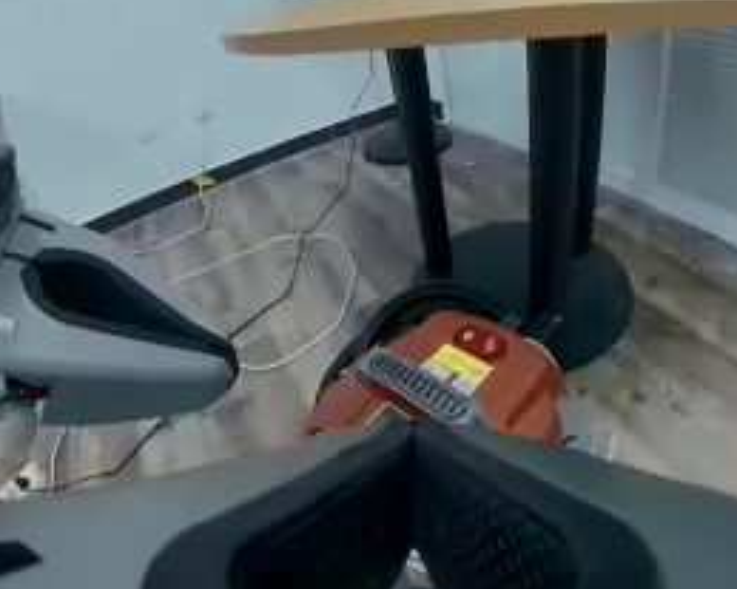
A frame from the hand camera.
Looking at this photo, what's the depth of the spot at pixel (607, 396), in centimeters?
79.7 cm

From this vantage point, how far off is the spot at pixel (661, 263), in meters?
0.997 m

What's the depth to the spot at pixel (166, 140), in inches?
68.1 in

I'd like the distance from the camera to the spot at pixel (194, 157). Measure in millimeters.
1831 mm

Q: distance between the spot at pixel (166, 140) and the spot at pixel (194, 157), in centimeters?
15.0 cm

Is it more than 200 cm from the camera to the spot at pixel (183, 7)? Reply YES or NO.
NO

